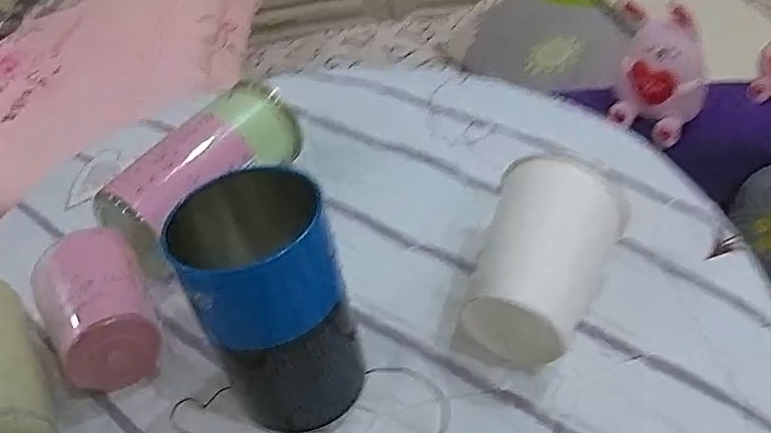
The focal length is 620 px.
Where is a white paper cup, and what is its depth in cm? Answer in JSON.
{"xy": [556, 230], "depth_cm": 27.6}
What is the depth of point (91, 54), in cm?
103.5
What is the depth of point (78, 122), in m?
0.867
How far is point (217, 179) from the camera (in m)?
0.250
